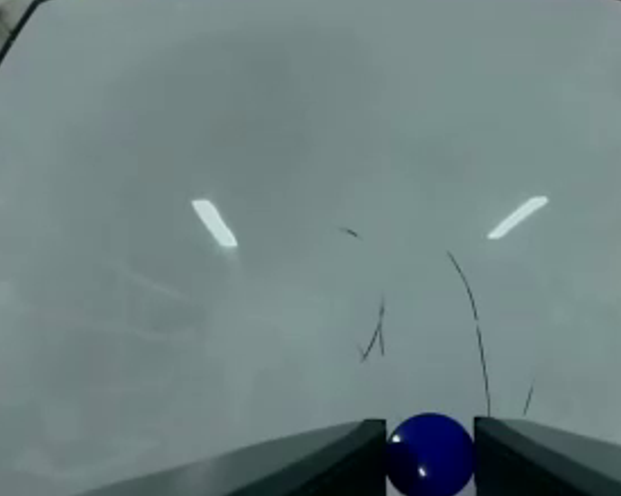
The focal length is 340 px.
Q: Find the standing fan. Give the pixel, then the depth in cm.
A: no standing fan in this image
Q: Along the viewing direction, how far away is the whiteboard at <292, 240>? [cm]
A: 25.4 cm
